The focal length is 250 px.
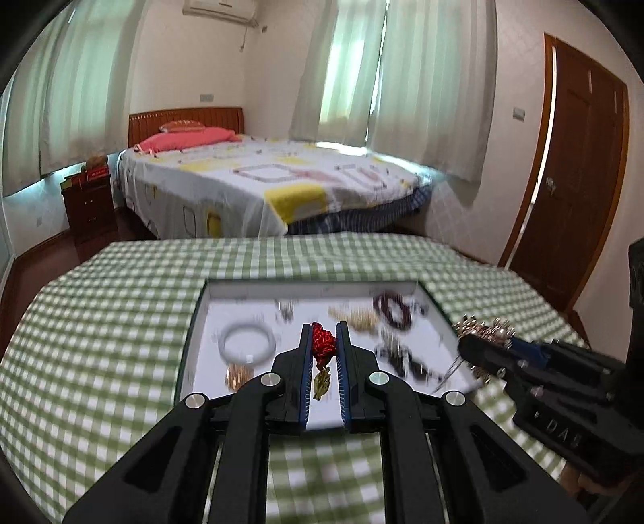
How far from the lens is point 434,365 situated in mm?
282

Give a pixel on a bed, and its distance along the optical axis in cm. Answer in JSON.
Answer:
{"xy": [262, 181], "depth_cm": 66.7}

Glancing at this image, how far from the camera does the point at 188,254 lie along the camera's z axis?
0.424 m

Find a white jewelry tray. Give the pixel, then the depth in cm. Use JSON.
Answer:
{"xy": [209, 315], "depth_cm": 30.8}

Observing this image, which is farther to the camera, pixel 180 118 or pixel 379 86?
pixel 180 118

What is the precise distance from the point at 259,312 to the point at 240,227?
377 millimetres

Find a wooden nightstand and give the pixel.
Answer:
[89, 206]

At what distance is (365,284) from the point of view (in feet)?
1.229

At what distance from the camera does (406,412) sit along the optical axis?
0.202 ft

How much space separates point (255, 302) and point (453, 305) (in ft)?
1.109

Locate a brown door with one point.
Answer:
[580,161]

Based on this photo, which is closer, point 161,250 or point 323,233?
point 161,250

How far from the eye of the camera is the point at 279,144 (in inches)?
68.42

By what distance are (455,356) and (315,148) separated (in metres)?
1.840

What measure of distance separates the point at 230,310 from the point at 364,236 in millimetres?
393

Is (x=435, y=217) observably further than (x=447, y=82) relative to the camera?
Yes

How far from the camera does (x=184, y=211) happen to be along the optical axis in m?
0.799

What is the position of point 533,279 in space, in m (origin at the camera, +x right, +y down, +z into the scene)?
(1.565, 0.073, 1.365)

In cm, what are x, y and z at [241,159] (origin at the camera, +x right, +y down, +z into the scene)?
(-39.2, -51.4, 102.1)

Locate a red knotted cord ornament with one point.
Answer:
(323, 343)

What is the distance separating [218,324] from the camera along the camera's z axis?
29.8 centimetres

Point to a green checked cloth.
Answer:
[101,343]

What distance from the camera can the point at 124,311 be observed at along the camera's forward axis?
0.277 metres
